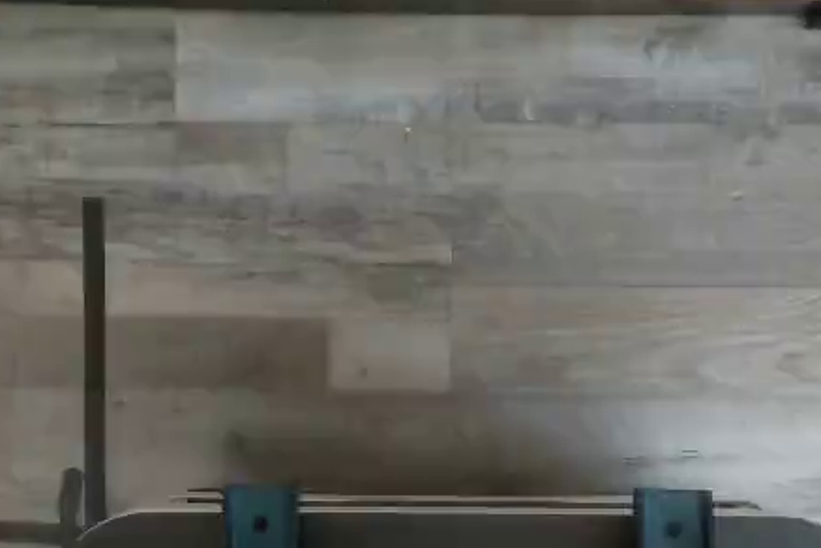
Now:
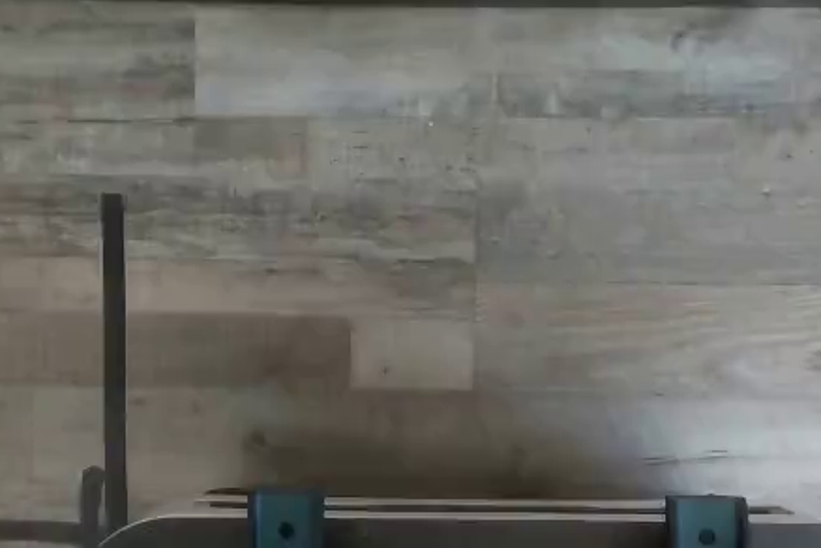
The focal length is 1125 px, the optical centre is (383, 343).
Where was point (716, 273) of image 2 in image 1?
[689, 276]
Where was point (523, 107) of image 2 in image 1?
[499, 114]
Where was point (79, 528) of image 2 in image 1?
[59, 528]
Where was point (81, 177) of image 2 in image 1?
[62, 180]
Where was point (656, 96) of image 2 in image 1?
[630, 102]
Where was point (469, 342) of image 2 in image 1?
[446, 344]
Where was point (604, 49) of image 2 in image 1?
[578, 56]
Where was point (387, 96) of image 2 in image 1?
[365, 102]
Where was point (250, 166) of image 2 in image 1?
[229, 170]
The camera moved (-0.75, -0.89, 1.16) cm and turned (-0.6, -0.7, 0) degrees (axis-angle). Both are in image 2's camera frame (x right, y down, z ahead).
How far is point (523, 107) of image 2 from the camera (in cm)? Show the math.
In image 1: (499, 114)
Lens distortion: small
Corrected for the turn = (499, 114) rotated by (0.6, 0.7, 0) degrees = (513, 101)
Shift in x = 513 - 523 = -10 px
Pixels from centre = 513 - 383 = 130 px
Depth = (focal length · move right - pixels from centre · move ahead) / shift = (1125 · (-0.75) - 130 · 1.16) / (-10) = (-843.75 - 150.8) / (-10) = -994.55 / (-10) = 99.5 cm
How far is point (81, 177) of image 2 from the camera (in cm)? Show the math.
In image 1: (62, 180)
Lens distortion: small
Corrected for the turn = (62, 180) rotated by (0.6, 0.7, 0) degrees = (76, 169)
Shift in y = 169 - 177 = -8 px, too small to triangulate
Estimated depth ≈ 99.6 cm
